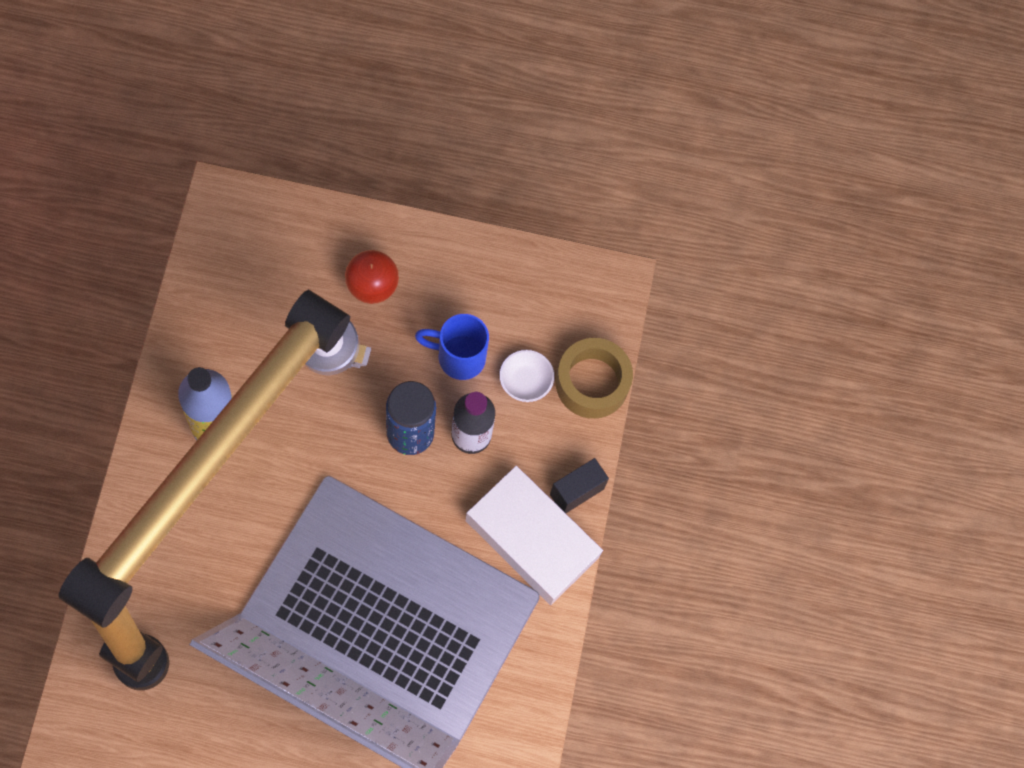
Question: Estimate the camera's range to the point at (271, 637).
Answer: 7.6 ft.

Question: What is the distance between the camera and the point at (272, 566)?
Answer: 7.8 ft.

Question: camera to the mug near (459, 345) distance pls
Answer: 8.2 ft.

